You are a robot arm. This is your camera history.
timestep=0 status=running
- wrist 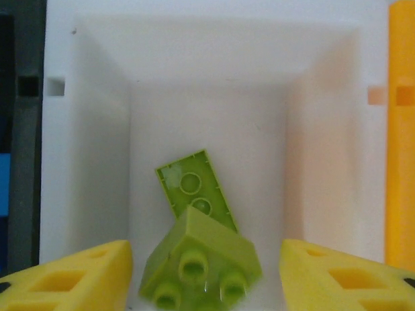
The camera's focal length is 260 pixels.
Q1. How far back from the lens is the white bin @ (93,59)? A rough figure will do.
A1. 11 centimeters.

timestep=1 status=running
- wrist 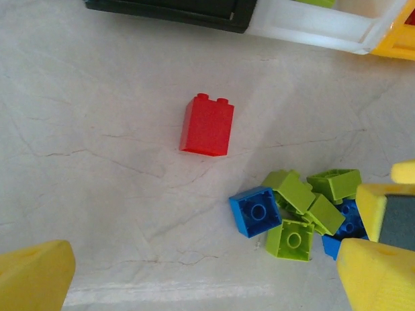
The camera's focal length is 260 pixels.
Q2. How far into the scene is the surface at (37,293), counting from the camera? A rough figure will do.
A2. 7 centimeters.

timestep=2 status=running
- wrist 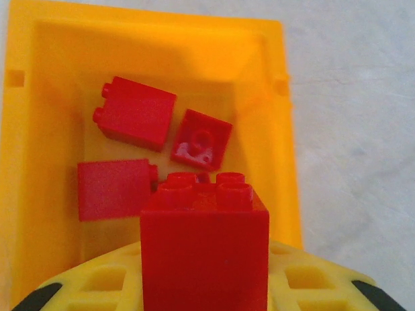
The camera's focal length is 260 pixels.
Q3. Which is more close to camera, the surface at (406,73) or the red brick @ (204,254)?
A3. The red brick @ (204,254).

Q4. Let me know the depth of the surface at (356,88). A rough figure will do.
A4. 22 centimeters.

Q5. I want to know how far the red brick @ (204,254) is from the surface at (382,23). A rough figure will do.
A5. 28 centimeters.

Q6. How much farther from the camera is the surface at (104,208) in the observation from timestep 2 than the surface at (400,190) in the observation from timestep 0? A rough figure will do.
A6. 5 centimeters.

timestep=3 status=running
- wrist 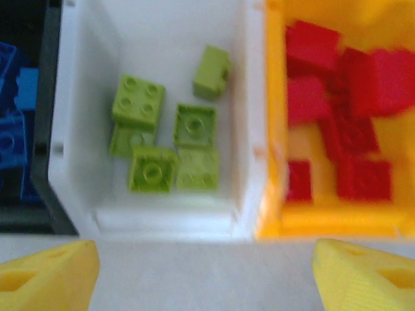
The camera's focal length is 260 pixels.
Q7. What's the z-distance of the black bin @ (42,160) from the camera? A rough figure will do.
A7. 14 centimeters.

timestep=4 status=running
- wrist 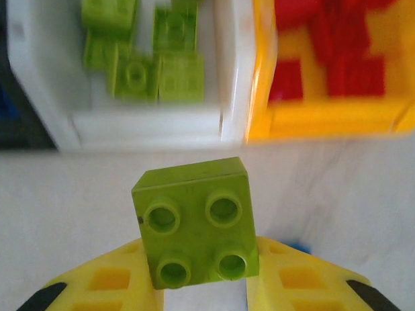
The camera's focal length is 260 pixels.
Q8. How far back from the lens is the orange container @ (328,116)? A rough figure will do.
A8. 17 centimeters.

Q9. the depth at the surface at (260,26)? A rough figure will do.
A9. 13 centimeters.

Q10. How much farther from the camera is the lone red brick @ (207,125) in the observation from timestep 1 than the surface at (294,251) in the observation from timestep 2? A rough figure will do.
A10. 11 centimeters.

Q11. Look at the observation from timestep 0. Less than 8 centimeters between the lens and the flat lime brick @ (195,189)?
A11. No.

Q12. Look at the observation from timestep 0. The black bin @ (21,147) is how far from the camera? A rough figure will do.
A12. 9 centimeters.

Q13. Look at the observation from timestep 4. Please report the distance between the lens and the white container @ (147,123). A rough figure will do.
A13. 16 centimeters.

